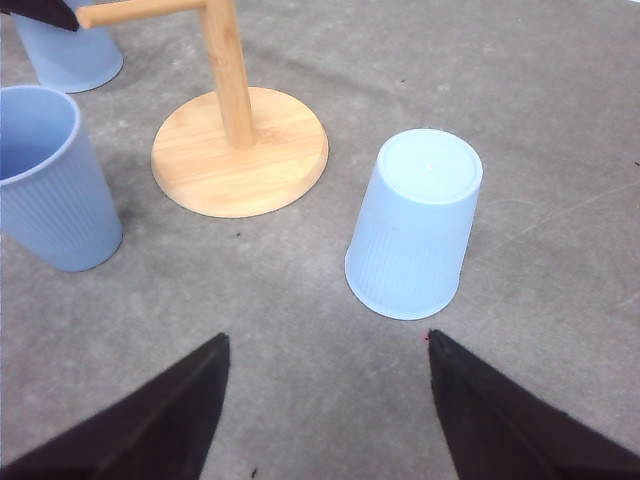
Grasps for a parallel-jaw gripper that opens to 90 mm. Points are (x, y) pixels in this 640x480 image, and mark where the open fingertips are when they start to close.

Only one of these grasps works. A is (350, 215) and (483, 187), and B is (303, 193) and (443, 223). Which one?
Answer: A

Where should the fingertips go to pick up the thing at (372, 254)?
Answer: [[347, 195], [489, 230]]

